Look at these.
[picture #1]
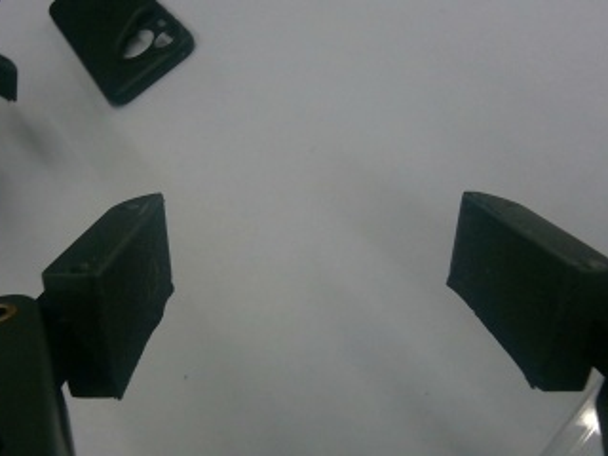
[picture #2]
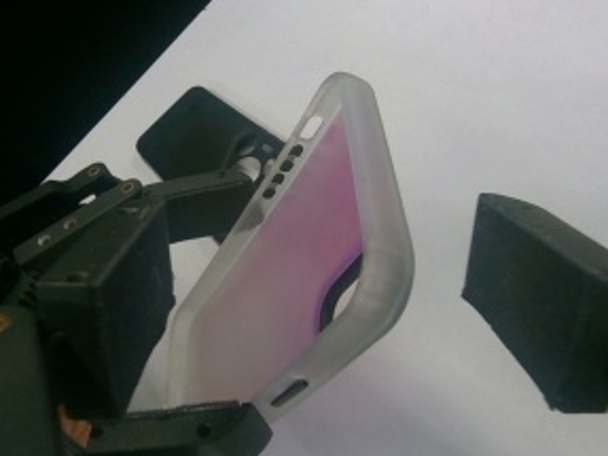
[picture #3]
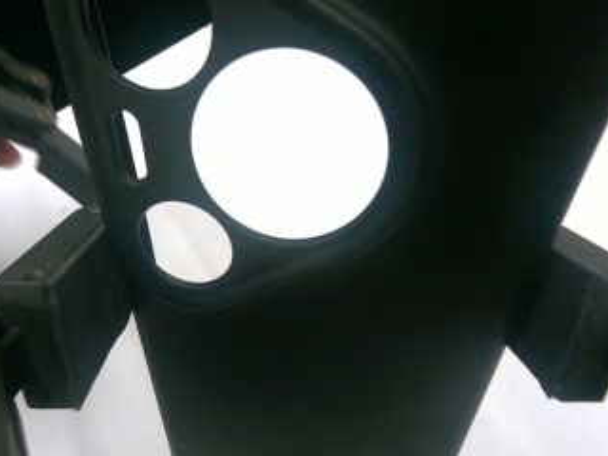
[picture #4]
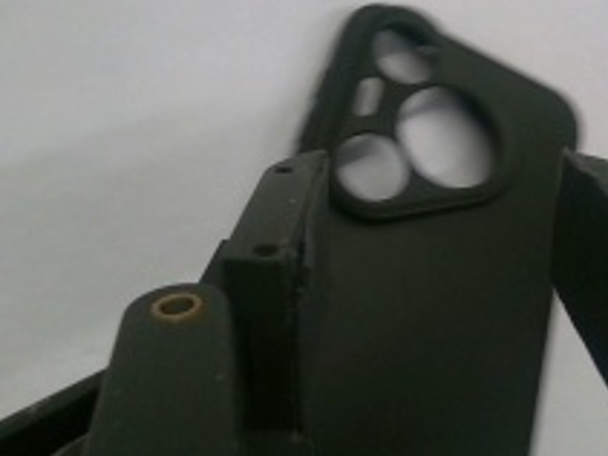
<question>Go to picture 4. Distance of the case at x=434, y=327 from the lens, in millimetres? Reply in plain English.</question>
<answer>The case at x=434, y=327 lies at roughly 151 mm from the camera.</answer>
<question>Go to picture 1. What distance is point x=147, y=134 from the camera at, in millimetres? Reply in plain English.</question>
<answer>The z-distance from the camera to point x=147, y=134 is 275 mm.</answer>
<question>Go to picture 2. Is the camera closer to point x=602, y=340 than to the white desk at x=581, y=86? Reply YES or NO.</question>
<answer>YES.</answer>
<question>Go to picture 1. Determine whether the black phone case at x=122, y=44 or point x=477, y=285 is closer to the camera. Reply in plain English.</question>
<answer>Out of the black phone case at x=122, y=44 and point x=477, y=285, closest to the camera is point x=477, y=285.</answer>
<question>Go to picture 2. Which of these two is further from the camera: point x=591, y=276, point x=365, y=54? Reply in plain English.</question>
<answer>Of point x=591, y=276 and point x=365, y=54, the more remote from the camera is point x=365, y=54.</answer>
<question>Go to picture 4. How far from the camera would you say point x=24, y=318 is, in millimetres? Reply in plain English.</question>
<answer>Seen from the camera, point x=24, y=318 lies at a depth of 135 mm.</answer>
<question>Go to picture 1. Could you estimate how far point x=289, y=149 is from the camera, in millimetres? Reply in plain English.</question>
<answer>The camera sees point x=289, y=149 at a depth of 240 mm.</answer>
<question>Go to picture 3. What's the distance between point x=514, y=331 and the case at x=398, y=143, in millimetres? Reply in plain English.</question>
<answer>Measured in 3D, the distance from point x=514, y=331 to the case at x=398, y=143 is 46 mm.</answer>
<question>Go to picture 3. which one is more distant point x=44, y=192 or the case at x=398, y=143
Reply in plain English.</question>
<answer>Of point x=44, y=192 and the case at x=398, y=143, the more remote from the camera is point x=44, y=192.</answer>
